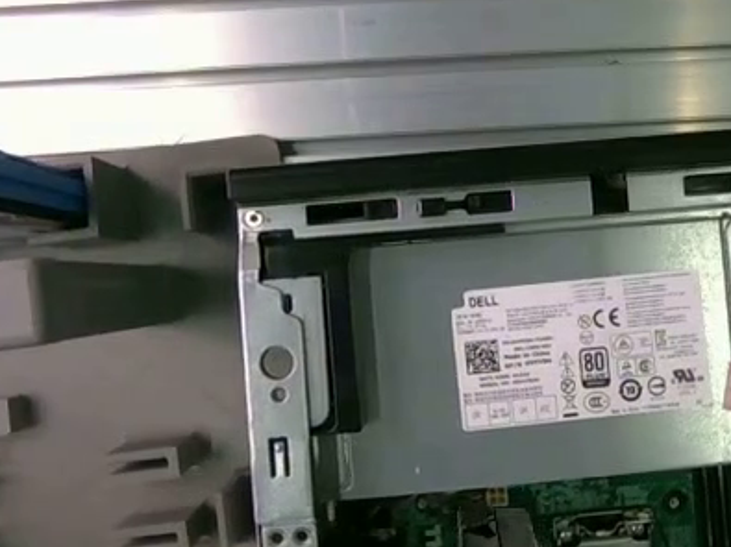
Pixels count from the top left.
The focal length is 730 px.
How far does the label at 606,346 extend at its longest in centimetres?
Looks like 7.6 centimetres.
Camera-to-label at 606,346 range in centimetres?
The camera is 22.4 centimetres from the label at 606,346.
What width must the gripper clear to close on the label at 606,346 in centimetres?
roughly 4.2 centimetres
